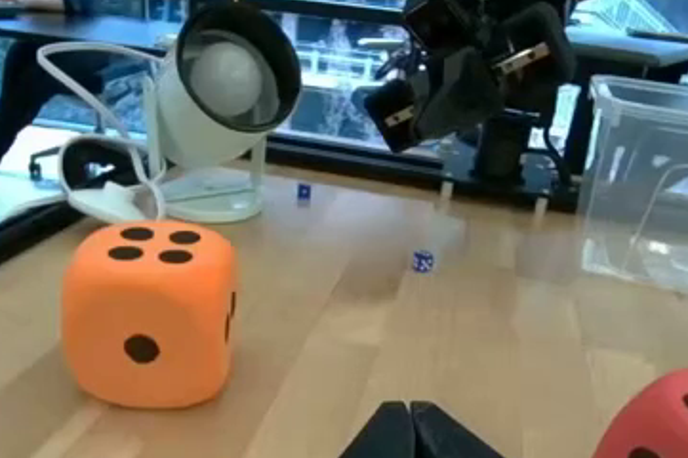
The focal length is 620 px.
the orange die at (149, 289) lateral side relative to the gripper ... Left
forward distance from the fingertips along the tool axis to the orange die at (149, 289) ... 0.238 m
